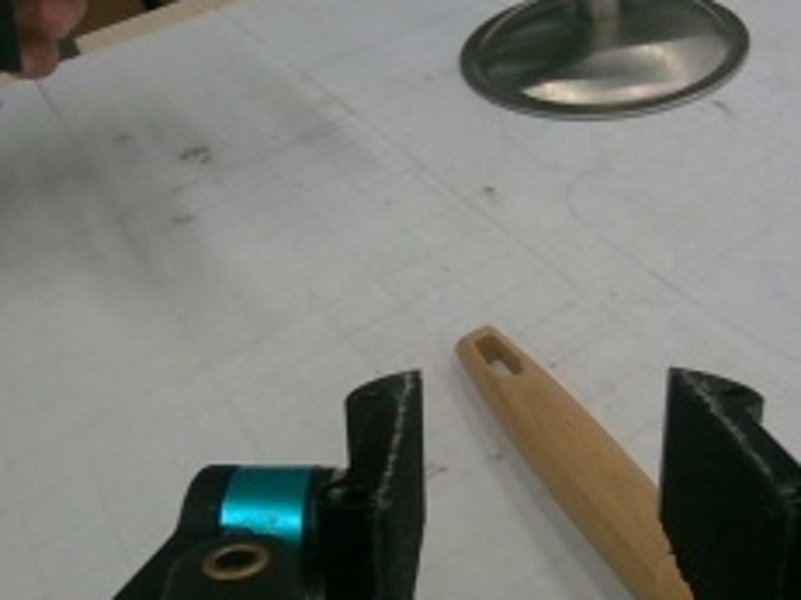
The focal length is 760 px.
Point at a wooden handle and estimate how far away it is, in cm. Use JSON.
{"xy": [605, 490], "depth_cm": 19.2}
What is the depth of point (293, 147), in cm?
36.6
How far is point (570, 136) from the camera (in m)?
0.341
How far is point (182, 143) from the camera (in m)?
0.384
